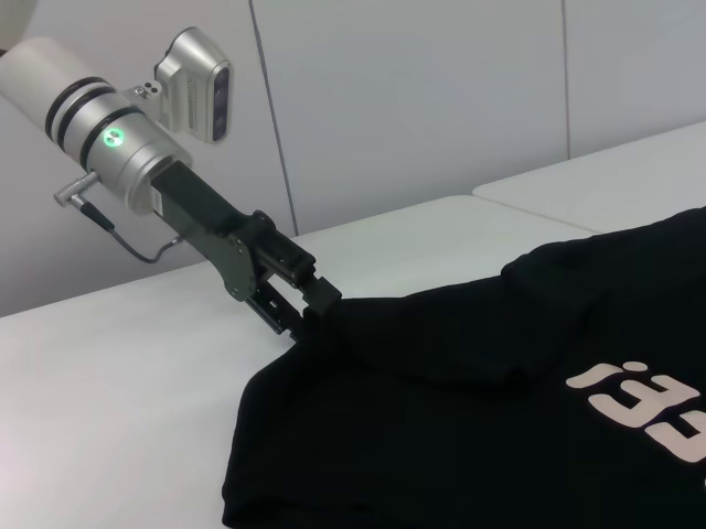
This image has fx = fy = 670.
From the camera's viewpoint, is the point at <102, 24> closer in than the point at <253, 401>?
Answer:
no
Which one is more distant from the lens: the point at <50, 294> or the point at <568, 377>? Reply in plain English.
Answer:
I think the point at <50, 294>.
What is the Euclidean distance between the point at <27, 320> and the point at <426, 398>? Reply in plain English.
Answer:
Around 0.451 metres, point to point.
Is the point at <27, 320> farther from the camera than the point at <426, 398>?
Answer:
yes
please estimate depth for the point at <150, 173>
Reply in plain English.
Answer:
Around 0.468 metres.
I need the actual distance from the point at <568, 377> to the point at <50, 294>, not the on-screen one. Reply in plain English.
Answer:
Roughly 0.599 metres in a straight line.
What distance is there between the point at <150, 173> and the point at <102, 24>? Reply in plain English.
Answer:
They're about 0.339 metres apart.
